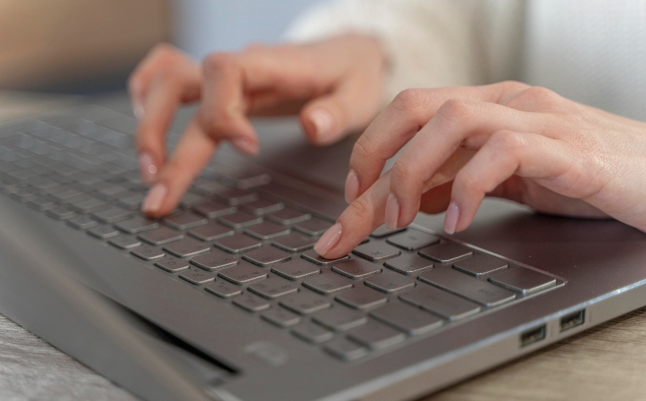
Query: What's the straight distance from the dark gray key at 467,287 over to the spacebar at 305,200, in cm? No need to be exact. Digits only.
Result: 13
Query: what depth is the dark gray key at 467,287 at
(in cm) No need to be exact. Digits only.
Result: 37
